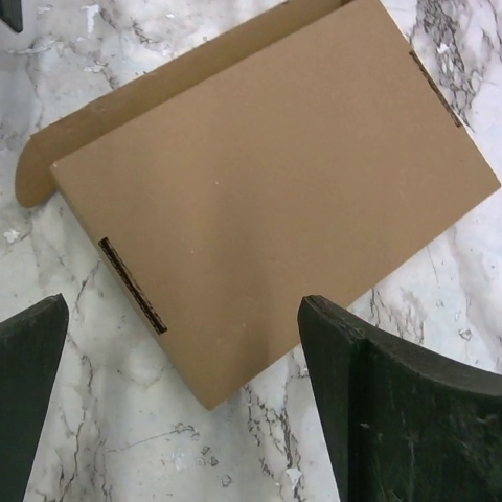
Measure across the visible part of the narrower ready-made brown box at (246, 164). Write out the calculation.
Physical size ~ 15.0 cm
Edge pixels: (169, 62), (351, 303)
Apparent size = sqrt((351 - 169)**2 + (303 - 62)**2) = 302 px
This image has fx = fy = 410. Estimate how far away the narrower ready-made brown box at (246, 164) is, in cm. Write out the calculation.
Depth = focal length * physical size / apparent size = 410 * 15.0 / 302 = 20.4 cm
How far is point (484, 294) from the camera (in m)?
0.252
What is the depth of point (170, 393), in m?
0.212
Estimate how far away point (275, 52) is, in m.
0.208
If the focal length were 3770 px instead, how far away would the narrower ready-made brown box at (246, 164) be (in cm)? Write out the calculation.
Depth = focal length * physical size / apparent size = 3770 * 15.0 / 302 = 187.3 cm
